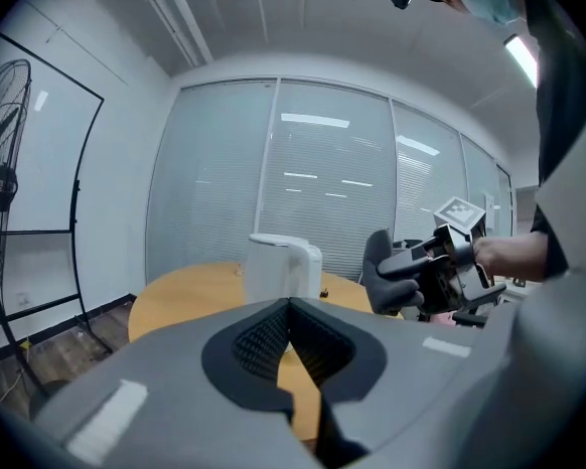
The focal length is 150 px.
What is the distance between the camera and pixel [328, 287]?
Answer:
755 millimetres
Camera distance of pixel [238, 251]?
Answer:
1138 millimetres
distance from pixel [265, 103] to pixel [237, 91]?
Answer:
354 millimetres
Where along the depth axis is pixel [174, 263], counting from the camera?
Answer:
1127 millimetres
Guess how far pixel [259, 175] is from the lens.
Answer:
1110 millimetres
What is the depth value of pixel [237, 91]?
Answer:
1059 millimetres
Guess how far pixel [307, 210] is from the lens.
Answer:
1134 millimetres
